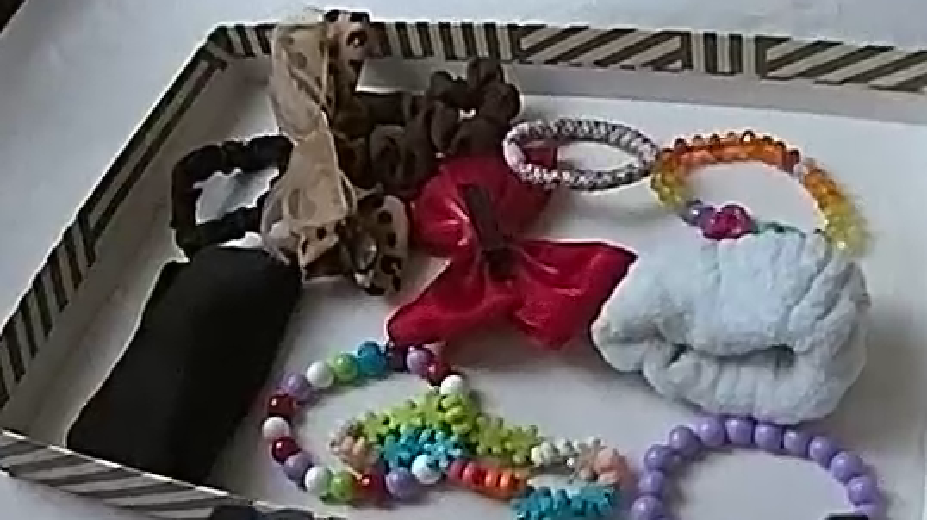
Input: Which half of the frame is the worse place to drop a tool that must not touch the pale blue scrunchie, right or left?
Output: Right
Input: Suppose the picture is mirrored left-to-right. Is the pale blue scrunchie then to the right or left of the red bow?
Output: Left
